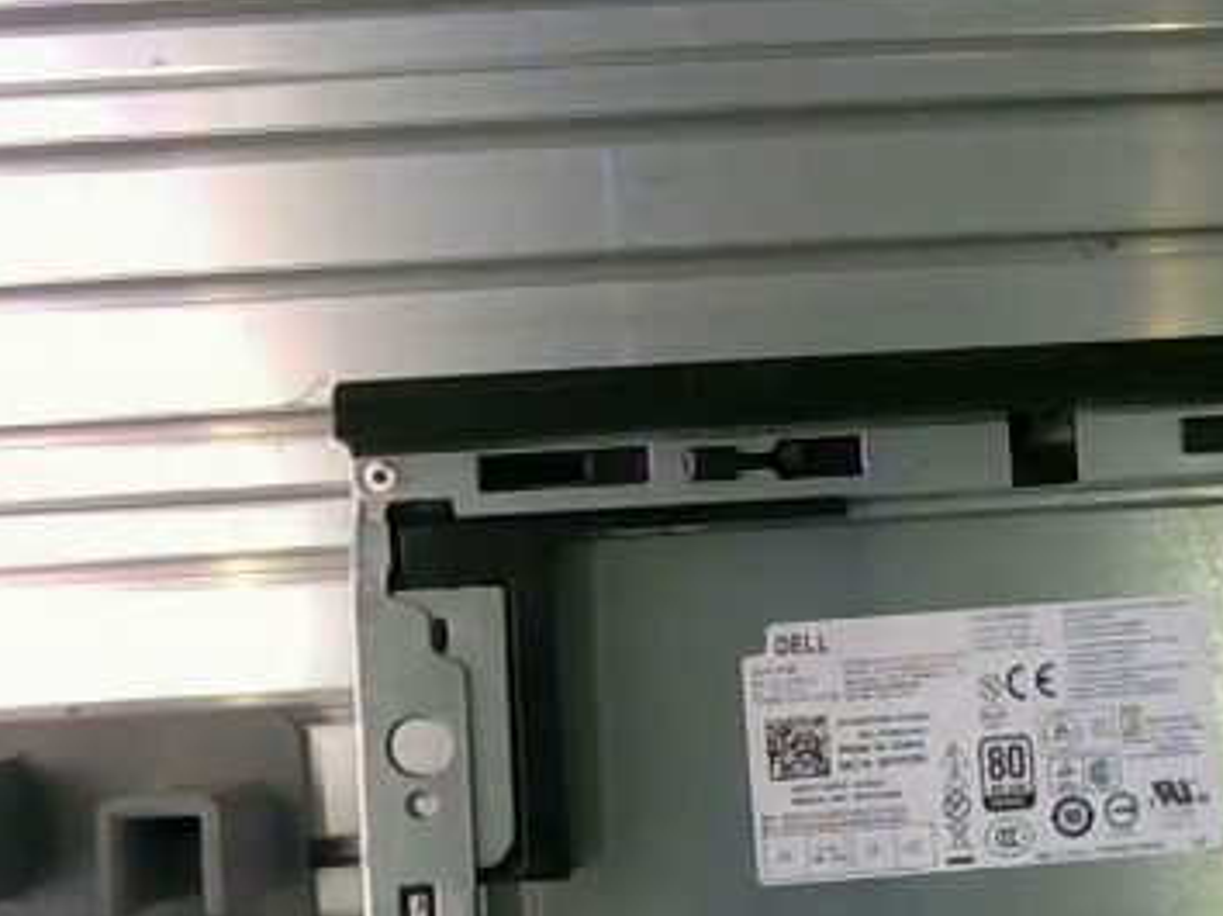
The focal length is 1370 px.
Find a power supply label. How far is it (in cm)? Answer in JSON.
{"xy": [972, 737], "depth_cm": 22.3}
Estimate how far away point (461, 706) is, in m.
0.207
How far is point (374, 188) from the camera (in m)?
0.383
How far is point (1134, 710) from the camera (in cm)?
22.4
